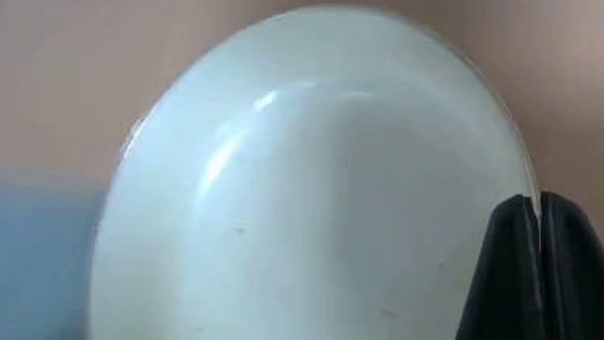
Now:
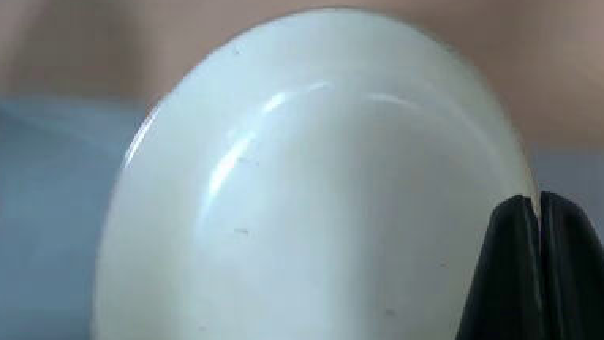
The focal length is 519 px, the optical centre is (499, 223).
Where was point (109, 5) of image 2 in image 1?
out of view
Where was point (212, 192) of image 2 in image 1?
moved
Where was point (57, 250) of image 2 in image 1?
out of view
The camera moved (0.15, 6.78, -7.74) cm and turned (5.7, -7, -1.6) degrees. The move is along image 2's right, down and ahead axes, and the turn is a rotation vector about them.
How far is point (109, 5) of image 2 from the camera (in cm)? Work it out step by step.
In image 1: out of view, so can't triangulate
Depth ≈ 36.4 cm
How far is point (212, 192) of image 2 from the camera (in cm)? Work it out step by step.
In image 1: it moved, so can't triangulate
Depth ≈ 18.3 cm
